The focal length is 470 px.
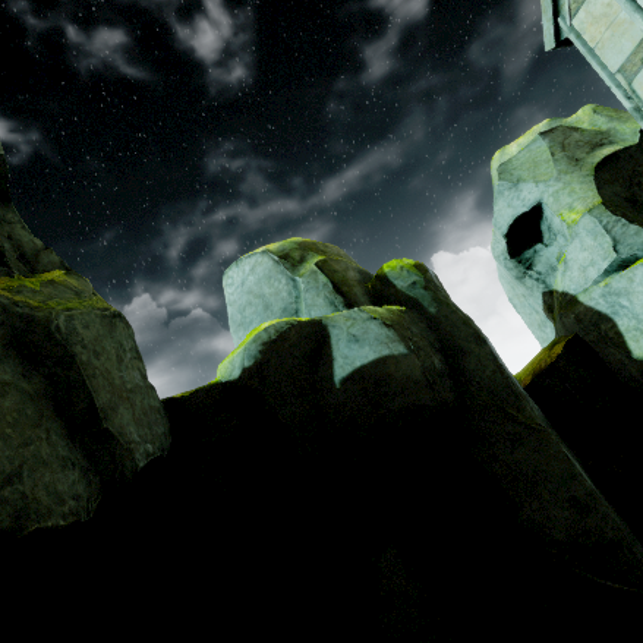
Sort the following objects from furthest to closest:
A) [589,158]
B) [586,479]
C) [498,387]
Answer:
[589,158] → [498,387] → [586,479]

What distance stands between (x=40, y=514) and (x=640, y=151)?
8948mm

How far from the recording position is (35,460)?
3.34m

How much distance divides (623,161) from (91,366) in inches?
314

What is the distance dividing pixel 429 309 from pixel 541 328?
4.14m

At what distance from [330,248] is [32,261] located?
14.3 feet

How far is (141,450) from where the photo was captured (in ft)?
13.9

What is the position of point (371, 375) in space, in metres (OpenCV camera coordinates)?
(0.58, 0.62, 5.28)

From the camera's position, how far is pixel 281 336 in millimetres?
5675

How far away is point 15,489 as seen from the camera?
10.1ft

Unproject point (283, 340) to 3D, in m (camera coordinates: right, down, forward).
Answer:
(-0.44, 0.23, 5.67)

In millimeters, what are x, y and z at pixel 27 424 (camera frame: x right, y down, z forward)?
(-2071, 729, 3431)

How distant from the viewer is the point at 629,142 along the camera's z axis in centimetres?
731

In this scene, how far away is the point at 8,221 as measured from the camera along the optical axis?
506 cm

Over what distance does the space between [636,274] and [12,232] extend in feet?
24.1

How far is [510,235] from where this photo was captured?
805cm

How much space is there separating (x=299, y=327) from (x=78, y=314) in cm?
240

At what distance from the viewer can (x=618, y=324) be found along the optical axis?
6161 millimetres

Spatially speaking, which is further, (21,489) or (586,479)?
(586,479)

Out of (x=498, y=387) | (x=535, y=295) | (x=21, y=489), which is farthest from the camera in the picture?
(x=535, y=295)

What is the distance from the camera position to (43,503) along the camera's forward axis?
3.21 m

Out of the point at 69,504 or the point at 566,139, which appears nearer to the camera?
the point at 69,504

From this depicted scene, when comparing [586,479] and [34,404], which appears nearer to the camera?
[34,404]
